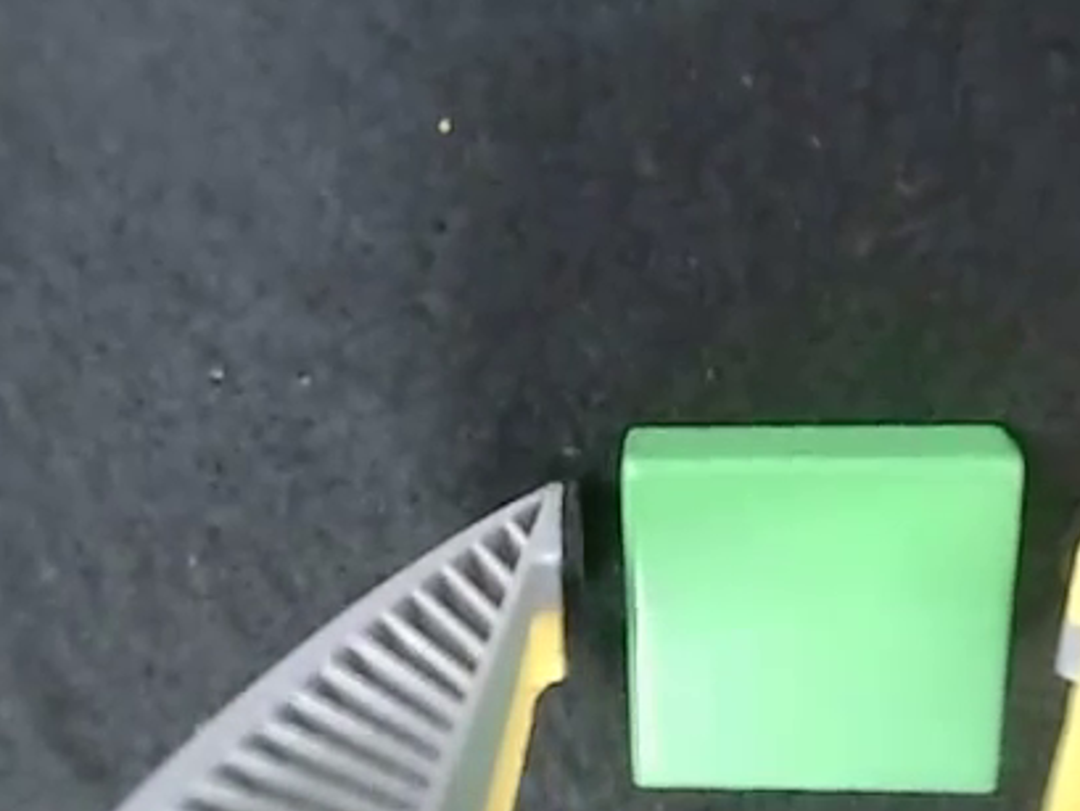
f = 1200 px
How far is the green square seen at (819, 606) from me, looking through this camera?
It's roughly 11.5 cm from the lens.
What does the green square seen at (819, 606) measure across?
About 3.6 cm, judging by the image.
